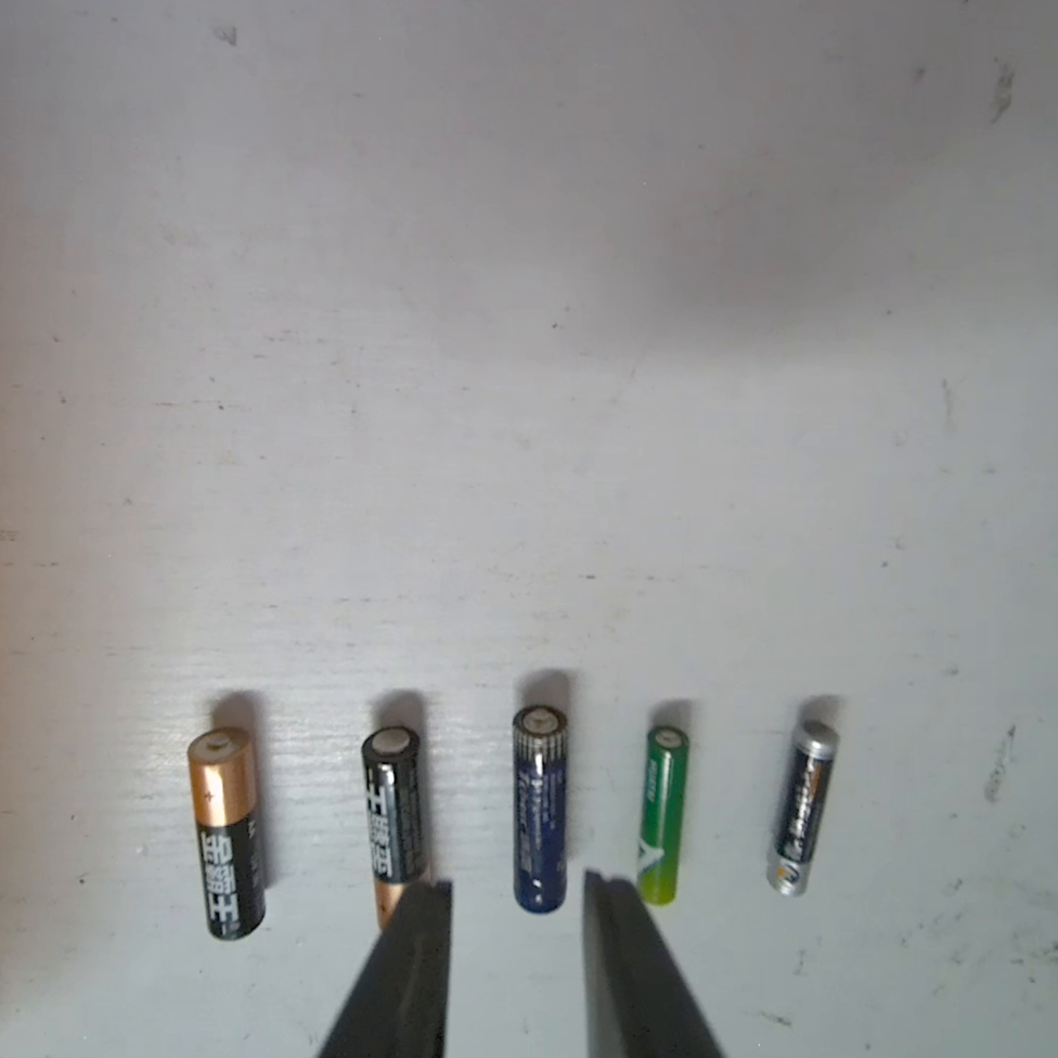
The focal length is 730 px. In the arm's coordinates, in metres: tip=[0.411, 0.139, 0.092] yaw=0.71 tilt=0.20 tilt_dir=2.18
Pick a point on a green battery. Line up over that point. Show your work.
Green battery: pixel (663, 739)
Where the gripper would land: (503, 637)
Error right in the picture: about 0.039 m
Error up in the picture: about -0.023 m
Picture right, in the arm's axes = (cos(yaw), sin(yaw)) = (cos(0.71), sin(0.71)) = (0.758, 0.652)
Picture up, in the arm's axes = (-sin(yaw), cos(yaw)) = (-0.652, 0.758)
Move = error right * picture right + error up * picture up = 0.039 * (0.758, 0.652) + (-0.023) * (-0.652, 0.758) = (0.045, 0.008) m
Goal = tip + move = (0.411, 0.139) + (0.045, 0.008) = (0.456, 0.147) m
Distance to move = sqrt(0.045^2 + 0.008^2) = 0.046 m
Lined up before moving (within 0.02 m)? 0.046 >= 0.02, so no
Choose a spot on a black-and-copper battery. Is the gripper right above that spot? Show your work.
Black-and-copper battery: pixel (222, 753)
Where the gripper would land: (503, 637)
Error right in the picture: about -0.064 m
Error up in the picture: about -0.023 m
Picture right, in the arm's axes = (cos(yaw), sin(yaw)) = (cos(0.71), sin(0.71)) = (0.758, 0.652)
Picture up, in the arm's axes = (-sin(yaw), cos(yaw)) = (-0.652, 0.758)
Move = error right * picture right + error up * picture up = -0.064 * (0.758, 0.652) + (-0.023) * (-0.652, 0.758) = (-0.034, -0.059) m
Goal = tip + move = (0.411, 0.139) + (-0.034, -0.059) = (0.377, 0.080) m
Distance to move = sqrt((-0.034)^2 + (-0.059)^2) = 0.068 m
Lined up (within 0.02 m)? 0.068 >= 0.02, so no
